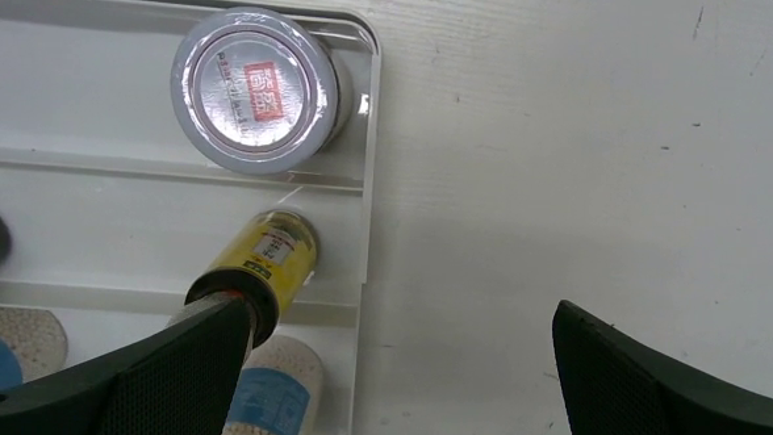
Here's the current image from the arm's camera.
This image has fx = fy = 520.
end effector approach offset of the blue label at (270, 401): 2.4 centimetres
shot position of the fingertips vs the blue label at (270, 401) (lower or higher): higher
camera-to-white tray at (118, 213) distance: 29.7 centimetres
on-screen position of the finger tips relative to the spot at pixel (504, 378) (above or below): above
